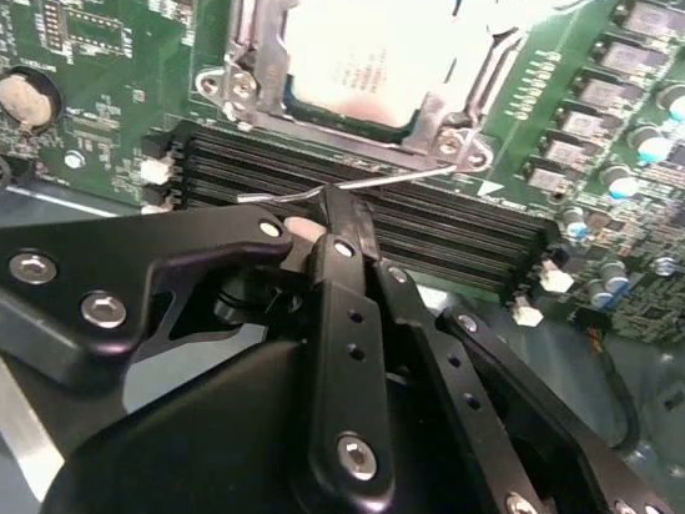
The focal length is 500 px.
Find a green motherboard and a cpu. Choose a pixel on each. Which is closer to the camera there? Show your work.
Green motherboard: pixel (95, 45), depth ≈ 16.7 cm
Cpu: pixel (377, 50), depth ≈ 14.4 cm
Comparison: 14.4 < 16.7
Answer: cpu
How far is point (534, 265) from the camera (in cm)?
18.0
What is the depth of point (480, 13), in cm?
13.5
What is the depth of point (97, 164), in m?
0.20
